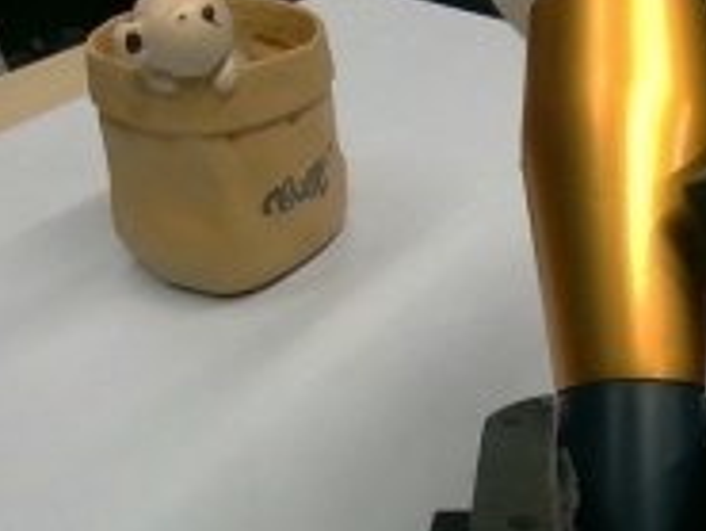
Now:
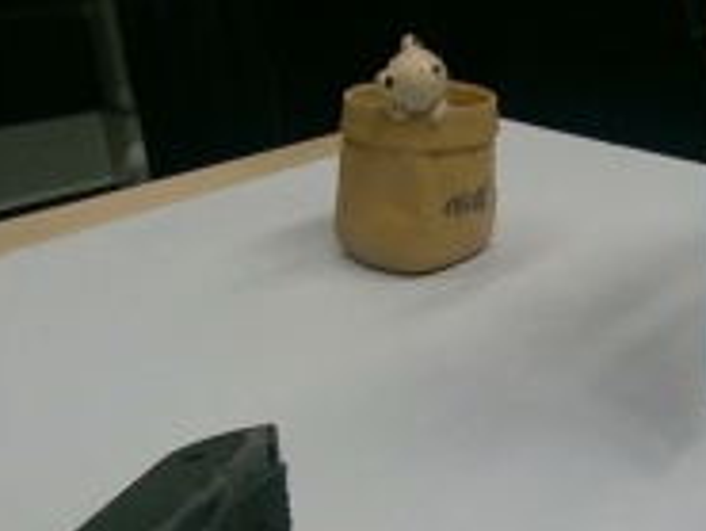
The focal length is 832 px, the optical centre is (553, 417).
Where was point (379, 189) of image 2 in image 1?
[162, 187]
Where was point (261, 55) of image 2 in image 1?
out of view
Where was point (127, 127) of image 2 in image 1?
out of view
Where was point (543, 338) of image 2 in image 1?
[412, 402]
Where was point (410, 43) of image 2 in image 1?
out of view
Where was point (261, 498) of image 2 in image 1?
on the gripper
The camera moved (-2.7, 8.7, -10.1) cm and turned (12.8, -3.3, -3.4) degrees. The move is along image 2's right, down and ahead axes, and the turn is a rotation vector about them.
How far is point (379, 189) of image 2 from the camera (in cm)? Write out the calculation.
Same point in image 1: (162, 187)
Lens distortion: small
Without the rotation = (162, 187) rotated by (-12.8, 3.3, 3.4) degrees = (240, 362)
Parallax in y = 362 - 189 = 173 px
Pixels from centre = 362 - 417 = -55 px
Depth = (focal length * move down - pixels from centre * move ahead) / parallax = (832 * 8.7 - (-55) * (-10.1)) / 173 = (7238.4 - 555.5) / 173 = 6682.9 / 173 = 38.6 cm
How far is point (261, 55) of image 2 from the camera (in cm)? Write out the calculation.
Same point in image 1: out of view, so can't triangulate
Estimated depth: about 159.7 cm
